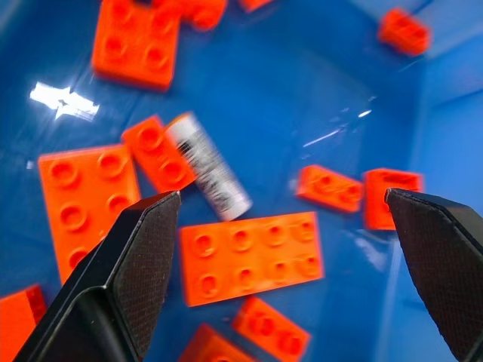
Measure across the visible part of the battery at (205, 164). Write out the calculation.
Real span ≈ 5.1 cm
Edge pixels: (177, 121), (239, 215)
Apparent span = √((239 - 177)² + (215 - 121)²) = 113 px
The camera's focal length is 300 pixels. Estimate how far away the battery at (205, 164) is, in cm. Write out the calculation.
Distance = focal length · real span / apparent span = 300 · 5.1 / 113 = 13.5 cm
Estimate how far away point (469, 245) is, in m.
0.07
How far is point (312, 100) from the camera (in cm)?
17.8
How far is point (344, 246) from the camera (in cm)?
16.8
